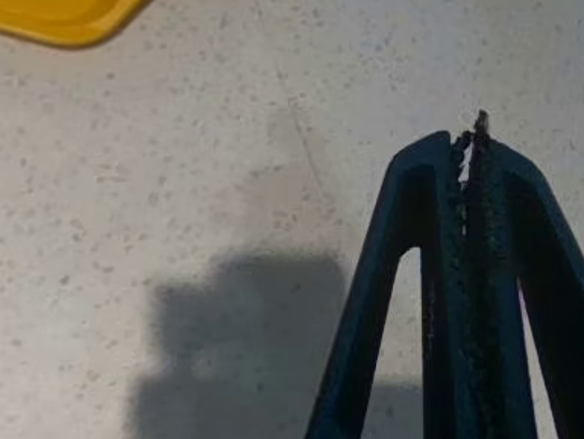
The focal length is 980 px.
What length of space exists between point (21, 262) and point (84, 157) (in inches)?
1.93

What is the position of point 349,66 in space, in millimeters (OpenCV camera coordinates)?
(27, -70, 441)

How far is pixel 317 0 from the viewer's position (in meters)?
0.444

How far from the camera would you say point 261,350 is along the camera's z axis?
40.6cm

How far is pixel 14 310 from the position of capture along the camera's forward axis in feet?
1.268

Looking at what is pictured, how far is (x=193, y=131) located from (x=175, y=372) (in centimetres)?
10.1

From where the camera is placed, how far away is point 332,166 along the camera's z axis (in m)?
0.430

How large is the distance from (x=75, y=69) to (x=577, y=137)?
0.234 metres

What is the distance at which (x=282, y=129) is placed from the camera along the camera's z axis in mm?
427

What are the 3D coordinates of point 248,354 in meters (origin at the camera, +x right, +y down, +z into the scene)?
(-0.017, 0.055, 0.404)

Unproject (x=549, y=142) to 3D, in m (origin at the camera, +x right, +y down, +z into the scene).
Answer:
(0.124, -0.037, 0.460)

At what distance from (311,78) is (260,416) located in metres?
0.149

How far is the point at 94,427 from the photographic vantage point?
1.263 ft

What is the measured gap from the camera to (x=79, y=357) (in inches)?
15.30

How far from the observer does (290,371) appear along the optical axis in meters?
0.407

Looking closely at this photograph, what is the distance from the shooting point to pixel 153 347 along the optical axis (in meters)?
0.396
